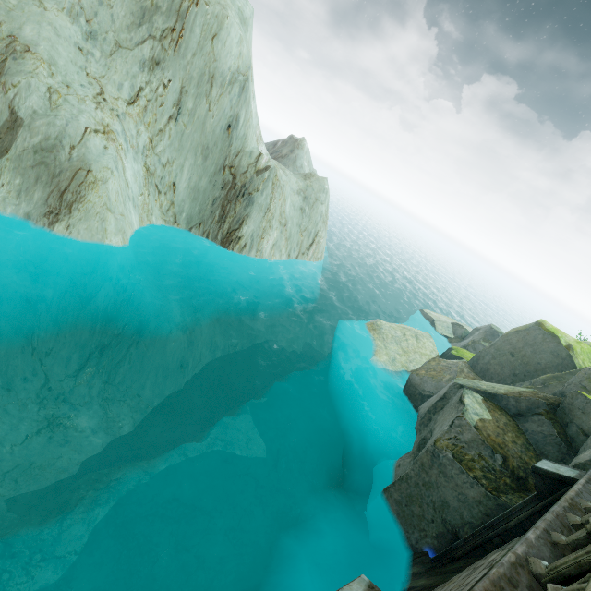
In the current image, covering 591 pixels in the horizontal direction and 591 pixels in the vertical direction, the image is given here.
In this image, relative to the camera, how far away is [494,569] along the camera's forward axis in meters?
3.21

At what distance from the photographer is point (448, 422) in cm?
995

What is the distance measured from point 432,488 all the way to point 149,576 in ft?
29.1

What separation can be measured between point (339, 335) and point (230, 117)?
52.6 ft

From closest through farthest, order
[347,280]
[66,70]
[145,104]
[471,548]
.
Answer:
1. [471,548]
2. [66,70]
3. [145,104]
4. [347,280]

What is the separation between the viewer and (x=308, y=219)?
997 inches

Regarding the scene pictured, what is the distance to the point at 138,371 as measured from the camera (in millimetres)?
17266

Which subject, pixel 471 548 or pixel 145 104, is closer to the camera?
pixel 471 548

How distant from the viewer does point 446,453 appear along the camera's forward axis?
899cm

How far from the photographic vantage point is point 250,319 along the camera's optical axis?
2323 cm

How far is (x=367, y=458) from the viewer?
14.5 m

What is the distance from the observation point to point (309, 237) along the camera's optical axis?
26094mm

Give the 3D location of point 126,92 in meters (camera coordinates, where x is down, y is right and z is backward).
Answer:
(-10.61, -8.82, -15.47)

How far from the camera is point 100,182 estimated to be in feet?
44.8

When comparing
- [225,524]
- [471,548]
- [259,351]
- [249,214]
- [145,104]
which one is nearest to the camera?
[471,548]

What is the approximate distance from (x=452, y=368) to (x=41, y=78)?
936 inches

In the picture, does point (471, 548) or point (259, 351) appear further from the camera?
point (259, 351)

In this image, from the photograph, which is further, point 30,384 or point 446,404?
point 30,384

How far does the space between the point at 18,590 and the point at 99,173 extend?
14.6 meters

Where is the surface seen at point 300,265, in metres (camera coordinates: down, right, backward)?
(-2.69, 0.46, -26.53)

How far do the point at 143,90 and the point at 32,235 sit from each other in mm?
9610

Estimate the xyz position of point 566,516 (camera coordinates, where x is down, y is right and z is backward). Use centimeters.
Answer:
(341, 418, -456)

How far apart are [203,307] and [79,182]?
9.45 m
